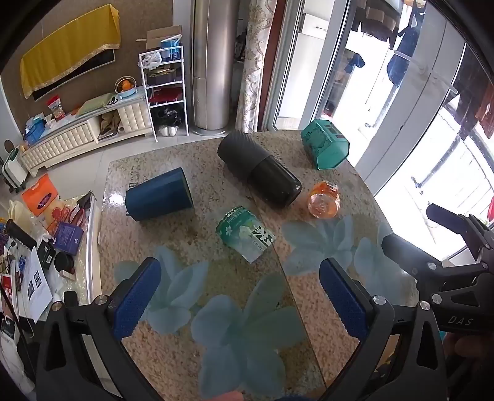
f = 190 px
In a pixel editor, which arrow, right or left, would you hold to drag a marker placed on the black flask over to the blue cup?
left

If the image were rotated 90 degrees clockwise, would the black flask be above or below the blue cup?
below

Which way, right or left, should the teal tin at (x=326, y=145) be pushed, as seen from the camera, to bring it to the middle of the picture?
left

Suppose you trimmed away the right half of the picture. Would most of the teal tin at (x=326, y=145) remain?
no

